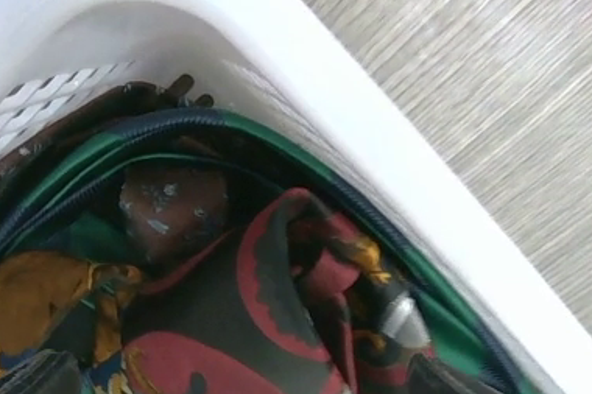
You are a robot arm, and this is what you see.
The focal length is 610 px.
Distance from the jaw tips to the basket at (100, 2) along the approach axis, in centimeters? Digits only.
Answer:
2.5
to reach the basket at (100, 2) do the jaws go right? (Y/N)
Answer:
N
